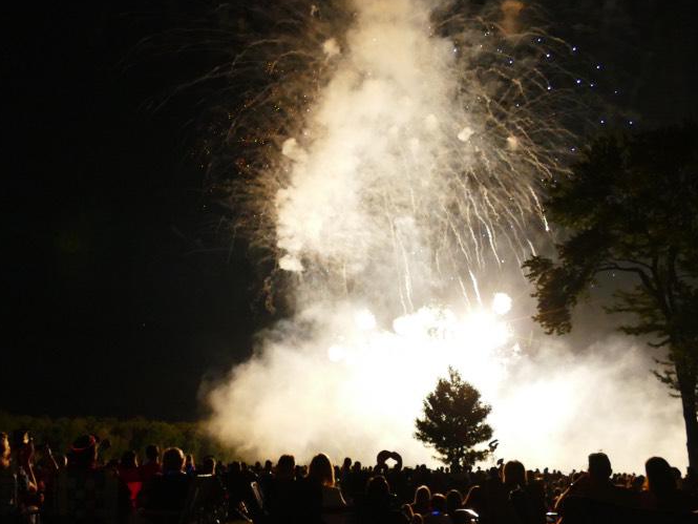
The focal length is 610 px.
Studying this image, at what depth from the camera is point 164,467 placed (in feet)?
27.9

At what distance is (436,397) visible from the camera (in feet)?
129

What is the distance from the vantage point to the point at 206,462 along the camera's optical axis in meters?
12.0

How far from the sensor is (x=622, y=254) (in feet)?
60.4

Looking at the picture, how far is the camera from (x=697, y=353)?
1697 centimetres

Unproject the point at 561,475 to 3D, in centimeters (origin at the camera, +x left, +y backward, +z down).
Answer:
(-802, -2355, 810)

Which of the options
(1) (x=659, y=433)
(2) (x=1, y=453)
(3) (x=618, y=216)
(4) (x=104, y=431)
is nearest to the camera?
(2) (x=1, y=453)

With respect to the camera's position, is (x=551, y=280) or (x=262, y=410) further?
(x=262, y=410)

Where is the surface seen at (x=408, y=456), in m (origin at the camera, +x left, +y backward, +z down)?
(-5.48, -56.51, 17.98)

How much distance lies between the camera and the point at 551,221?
19.6 metres

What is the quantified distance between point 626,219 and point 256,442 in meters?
41.4

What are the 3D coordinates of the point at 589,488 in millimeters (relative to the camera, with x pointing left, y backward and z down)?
(-2460, -6383, 2331)

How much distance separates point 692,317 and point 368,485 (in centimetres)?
1449

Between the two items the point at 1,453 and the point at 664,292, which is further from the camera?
the point at 664,292

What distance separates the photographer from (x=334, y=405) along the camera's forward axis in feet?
184

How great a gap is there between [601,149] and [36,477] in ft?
56.1

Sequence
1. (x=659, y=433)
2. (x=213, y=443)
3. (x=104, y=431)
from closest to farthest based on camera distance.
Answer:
(x=104, y=431) → (x=213, y=443) → (x=659, y=433)

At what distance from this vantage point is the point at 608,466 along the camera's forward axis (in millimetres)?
6413

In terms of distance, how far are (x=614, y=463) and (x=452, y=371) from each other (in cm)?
2593

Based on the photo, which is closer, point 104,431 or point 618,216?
point 618,216

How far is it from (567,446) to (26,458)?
57.6 m

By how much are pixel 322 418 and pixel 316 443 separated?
231cm

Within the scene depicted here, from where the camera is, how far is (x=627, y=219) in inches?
713
